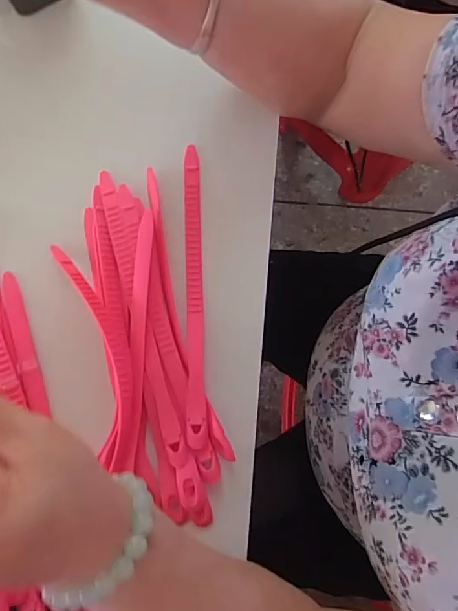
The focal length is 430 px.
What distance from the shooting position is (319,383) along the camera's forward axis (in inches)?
15.55

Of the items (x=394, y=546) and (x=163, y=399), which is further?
(x=163, y=399)

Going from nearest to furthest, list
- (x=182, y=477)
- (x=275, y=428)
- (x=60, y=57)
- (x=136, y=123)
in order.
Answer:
1. (x=182, y=477)
2. (x=60, y=57)
3. (x=136, y=123)
4. (x=275, y=428)

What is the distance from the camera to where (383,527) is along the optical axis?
0.788 feet

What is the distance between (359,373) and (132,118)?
0.32 metres

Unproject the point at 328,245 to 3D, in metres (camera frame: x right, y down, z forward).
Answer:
(0.271, -0.162, 1.144)

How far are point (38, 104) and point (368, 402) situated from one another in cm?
37.5

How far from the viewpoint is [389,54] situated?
0.29m

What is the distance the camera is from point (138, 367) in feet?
0.96

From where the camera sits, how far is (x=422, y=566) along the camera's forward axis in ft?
0.69

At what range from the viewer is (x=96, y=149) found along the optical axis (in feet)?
1.36

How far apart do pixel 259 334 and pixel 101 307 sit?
0.426ft

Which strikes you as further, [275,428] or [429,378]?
[275,428]

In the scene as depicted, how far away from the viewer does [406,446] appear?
249 millimetres

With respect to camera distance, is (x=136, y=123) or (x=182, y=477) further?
(x=136, y=123)

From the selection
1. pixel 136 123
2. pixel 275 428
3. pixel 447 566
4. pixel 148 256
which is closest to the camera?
pixel 447 566

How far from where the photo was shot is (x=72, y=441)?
18.7cm

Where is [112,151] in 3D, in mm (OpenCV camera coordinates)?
(-115, -153, 419)

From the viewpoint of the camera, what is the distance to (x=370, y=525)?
0.832 feet

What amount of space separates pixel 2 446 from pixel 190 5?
0.27 m

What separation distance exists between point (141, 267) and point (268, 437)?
0.85 metres

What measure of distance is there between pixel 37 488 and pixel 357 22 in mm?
331

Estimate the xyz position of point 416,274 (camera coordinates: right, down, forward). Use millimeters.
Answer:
(115, -19, 259)
